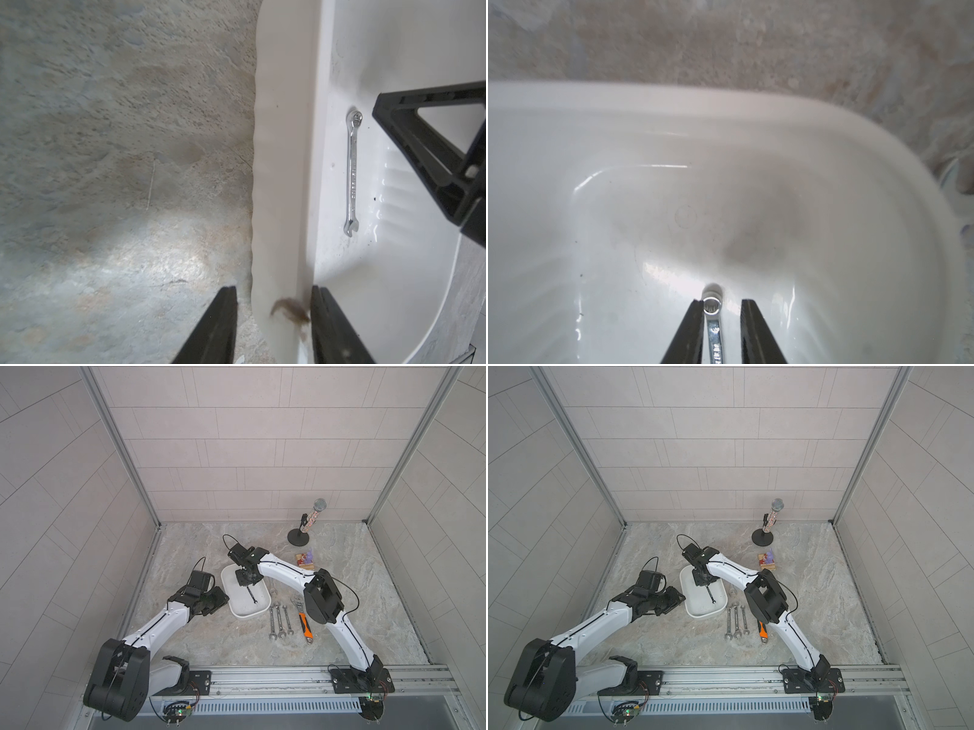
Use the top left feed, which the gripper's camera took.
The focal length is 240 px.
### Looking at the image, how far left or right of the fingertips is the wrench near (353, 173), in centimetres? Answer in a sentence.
The lateral shift required before the jaws line up with the wrench near (353, 173) is 5.6cm to the right.

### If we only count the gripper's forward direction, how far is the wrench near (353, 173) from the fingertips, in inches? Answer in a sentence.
Only counting the approach direction, the wrench near (353, 173) is forward of the fingertip plane by 3.7in.

